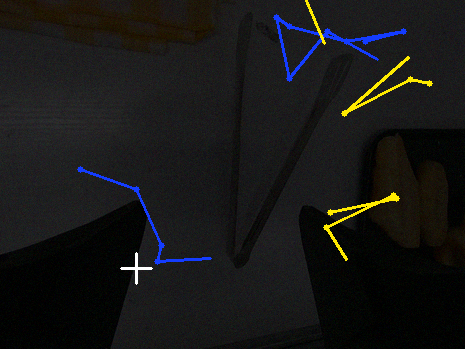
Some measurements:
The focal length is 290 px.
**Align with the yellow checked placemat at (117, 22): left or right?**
Left

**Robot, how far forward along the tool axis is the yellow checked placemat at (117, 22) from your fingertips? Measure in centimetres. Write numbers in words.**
Nineteen centimetres

